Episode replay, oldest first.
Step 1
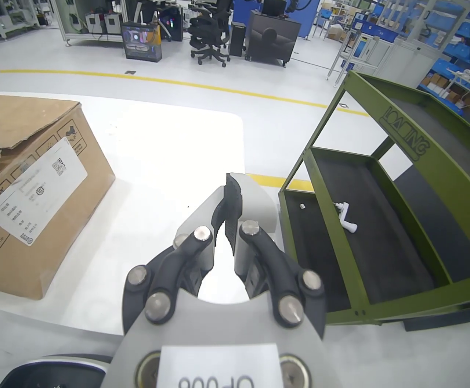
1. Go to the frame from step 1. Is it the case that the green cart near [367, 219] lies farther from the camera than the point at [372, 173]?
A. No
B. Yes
A. No
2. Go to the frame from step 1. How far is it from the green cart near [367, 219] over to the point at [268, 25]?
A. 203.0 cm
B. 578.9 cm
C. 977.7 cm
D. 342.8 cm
D. 342.8 cm
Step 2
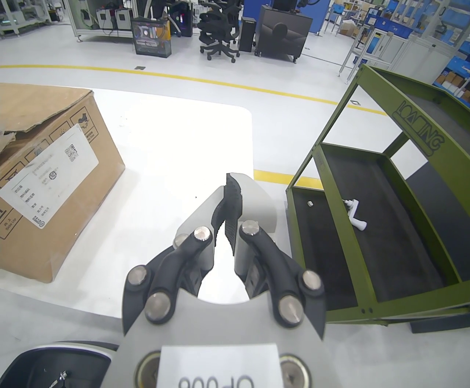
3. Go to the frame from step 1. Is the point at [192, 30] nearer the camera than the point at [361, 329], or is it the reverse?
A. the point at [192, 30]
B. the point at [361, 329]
B. the point at [361, 329]
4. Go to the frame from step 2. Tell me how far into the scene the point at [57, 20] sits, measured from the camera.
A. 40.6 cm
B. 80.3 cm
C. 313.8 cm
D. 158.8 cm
C. 313.8 cm
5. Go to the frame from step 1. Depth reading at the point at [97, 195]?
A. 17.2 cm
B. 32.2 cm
B. 32.2 cm
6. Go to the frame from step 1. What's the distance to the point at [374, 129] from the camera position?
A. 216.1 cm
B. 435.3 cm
A. 216.1 cm
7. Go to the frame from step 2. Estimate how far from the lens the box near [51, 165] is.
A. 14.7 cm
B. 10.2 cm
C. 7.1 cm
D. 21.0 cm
D. 21.0 cm
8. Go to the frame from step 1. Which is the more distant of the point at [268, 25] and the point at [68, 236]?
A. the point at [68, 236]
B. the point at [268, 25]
B. the point at [268, 25]
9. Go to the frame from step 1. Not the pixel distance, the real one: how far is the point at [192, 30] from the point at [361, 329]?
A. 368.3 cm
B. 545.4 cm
A. 368.3 cm
